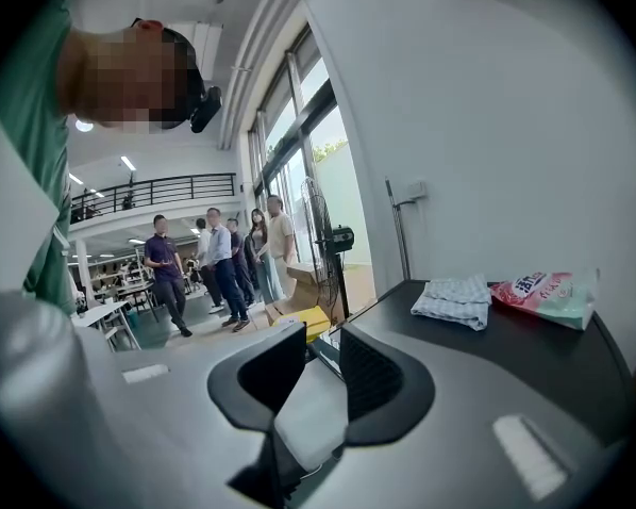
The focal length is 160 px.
**Question:** Depth of point <316, 119> from the viewer (metres)? Reply in plain English.
**Answer:** Its depth is about 1.54 metres.

**Question:** What's the camera depth reading for point <204, 212> (metres)? Reply in plain English.
**Answer:** Depth: 3.87 metres.

**Question:** What is the distance between the camera and point <335, 187> (metres)? Reply in plain English.
**Answer:** It's about 1.60 metres away.

**Question:** How far from point <183, 248> is the folded cloth located at <453, 300> (metres)? Reply in plain English.
**Answer:** approx 5.60 metres

**Question:** How far is the folded cloth located at <453, 300> from me, looking through this camera (metres)? Reply in plain English.
**Answer:** 0.31 metres from the camera.

